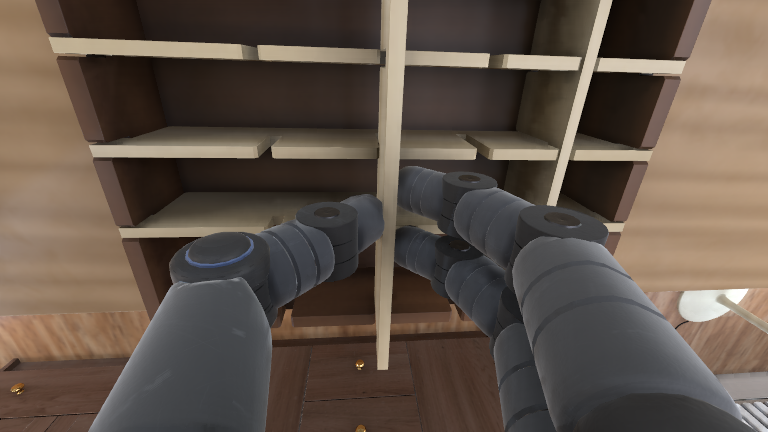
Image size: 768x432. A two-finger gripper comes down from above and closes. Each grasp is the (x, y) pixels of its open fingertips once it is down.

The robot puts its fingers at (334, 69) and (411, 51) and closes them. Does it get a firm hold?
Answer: No

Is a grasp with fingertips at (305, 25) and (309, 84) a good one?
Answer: Yes

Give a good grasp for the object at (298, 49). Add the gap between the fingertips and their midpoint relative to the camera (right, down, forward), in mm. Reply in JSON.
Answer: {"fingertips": [[323, 27], [325, 85]], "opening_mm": 28, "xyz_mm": [-32, -86, 174]}

